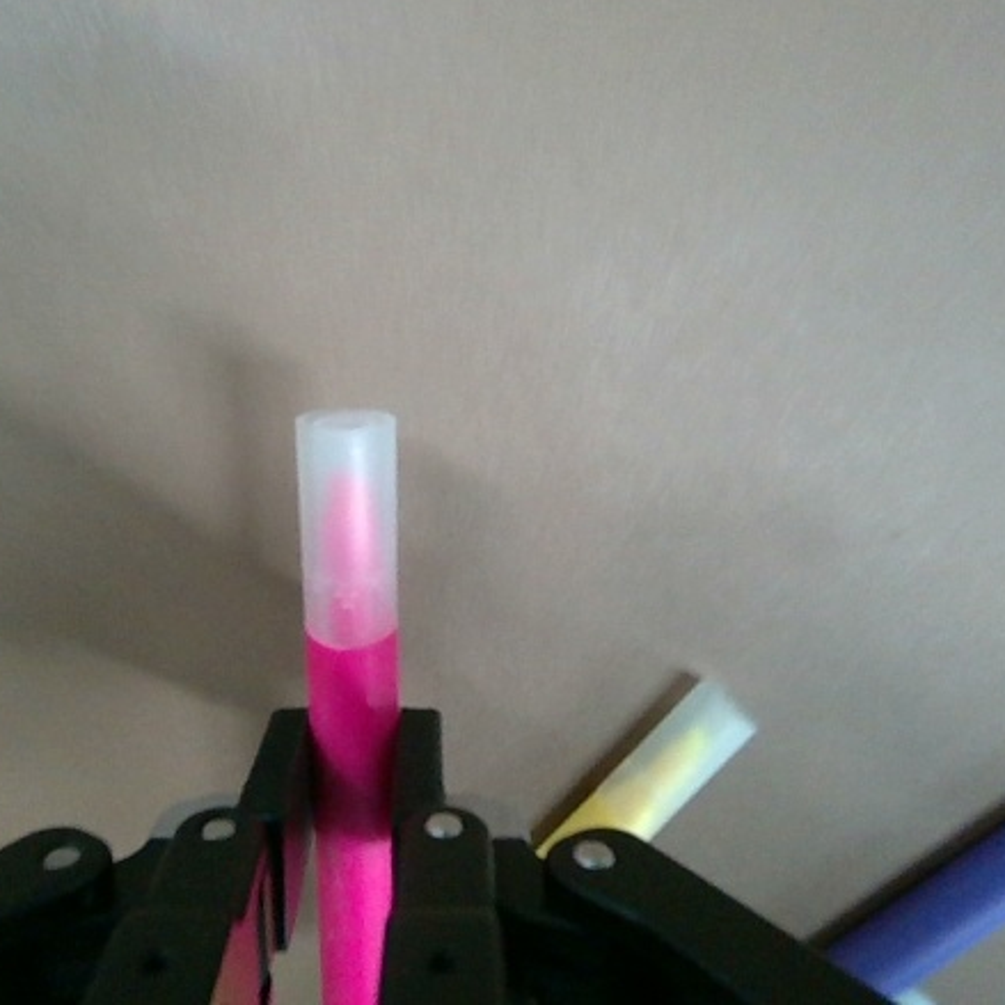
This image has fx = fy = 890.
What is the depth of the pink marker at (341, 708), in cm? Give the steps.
True size ≈ 1.5 cm
Endpoints: (308, 709), (399, 707)
Size in the image = sqrt((399 - 308)^2 + (709 - 707)^2) = 91 px
Distance from the camera = focal length * true size / size in the image = 890 * 1.5 / 91 = 14.7 cm
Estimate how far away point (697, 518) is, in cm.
18.6
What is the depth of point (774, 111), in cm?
16.6
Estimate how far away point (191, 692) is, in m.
0.189
